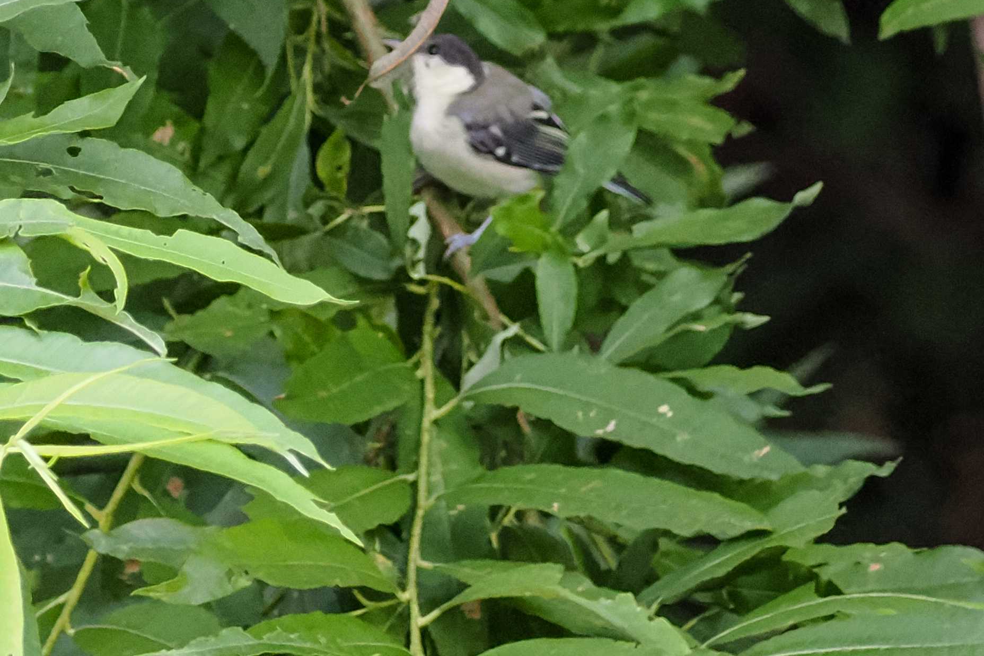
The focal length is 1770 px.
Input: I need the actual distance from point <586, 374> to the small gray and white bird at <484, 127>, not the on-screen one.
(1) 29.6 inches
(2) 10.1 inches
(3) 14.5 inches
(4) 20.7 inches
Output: 2
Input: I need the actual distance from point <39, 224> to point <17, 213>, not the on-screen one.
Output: 0.3 inches
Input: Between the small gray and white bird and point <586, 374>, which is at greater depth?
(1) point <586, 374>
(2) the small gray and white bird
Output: 2
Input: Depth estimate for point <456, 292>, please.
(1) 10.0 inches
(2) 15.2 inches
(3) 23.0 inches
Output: 3
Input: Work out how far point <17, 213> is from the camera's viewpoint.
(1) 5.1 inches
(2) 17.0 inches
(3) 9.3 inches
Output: 2
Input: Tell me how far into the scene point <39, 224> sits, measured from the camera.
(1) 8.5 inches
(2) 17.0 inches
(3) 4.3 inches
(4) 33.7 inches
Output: 2
